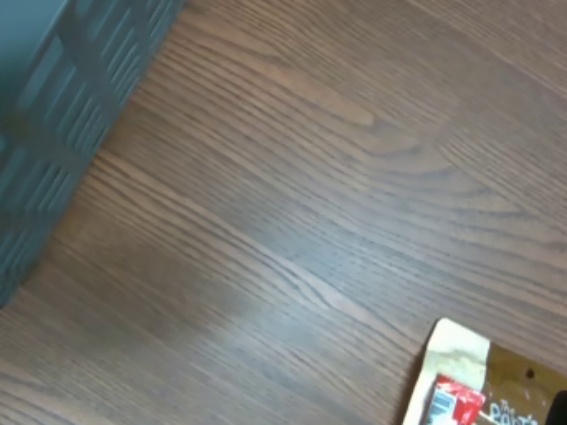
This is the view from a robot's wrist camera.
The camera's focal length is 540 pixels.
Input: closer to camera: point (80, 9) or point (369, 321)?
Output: Point (80, 9).
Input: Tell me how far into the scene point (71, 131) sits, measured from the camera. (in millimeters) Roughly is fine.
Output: ~256 millimetres.
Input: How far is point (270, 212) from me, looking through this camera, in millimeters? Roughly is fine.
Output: ~390 millimetres.
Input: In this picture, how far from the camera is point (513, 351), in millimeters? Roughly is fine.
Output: ~412 millimetres.
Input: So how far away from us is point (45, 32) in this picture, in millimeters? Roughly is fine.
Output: ~142 millimetres.
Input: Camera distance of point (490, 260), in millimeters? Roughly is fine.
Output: ~413 millimetres.
